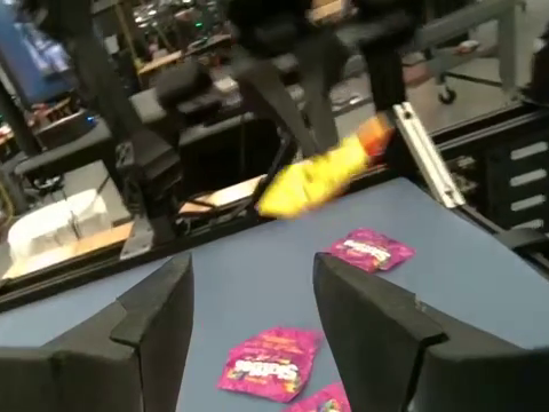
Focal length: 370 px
Aligning the fingers with the packet near [269, 365], as seen in the wrist camera, takes a vertical move of 0.189 meters down.
Taken left-right from the claw, the packet near [269, 365] is located 0.029 meters right.
The gripper's remaining advance to be level with the packet near [269, 365] is 0.167 meters.
